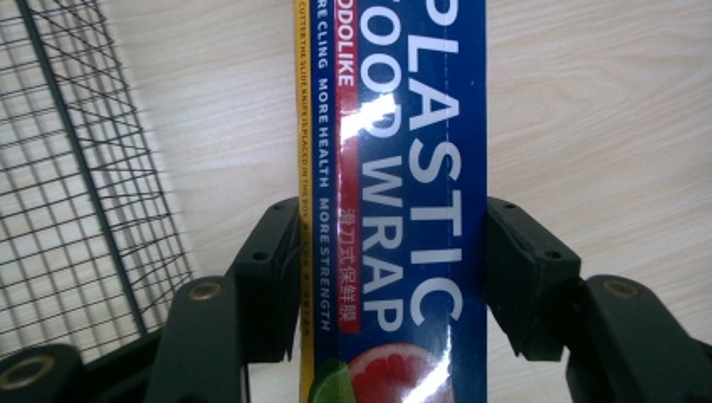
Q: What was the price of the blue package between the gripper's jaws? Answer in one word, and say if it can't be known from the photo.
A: Unknown
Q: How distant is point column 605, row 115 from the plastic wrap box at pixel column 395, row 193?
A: About 0.247 m apart.
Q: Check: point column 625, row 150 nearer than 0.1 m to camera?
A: no
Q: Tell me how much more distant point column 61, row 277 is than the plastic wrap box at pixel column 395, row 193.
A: It's 0.133 m deeper.
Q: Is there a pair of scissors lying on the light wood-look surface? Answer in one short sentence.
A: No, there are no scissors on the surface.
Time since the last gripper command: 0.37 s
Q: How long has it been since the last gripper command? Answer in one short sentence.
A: It has been 0.37 s since the last gripper command.
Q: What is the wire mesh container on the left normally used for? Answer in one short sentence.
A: It is normally used for holding and storing items.
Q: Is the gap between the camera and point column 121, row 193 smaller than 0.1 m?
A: no
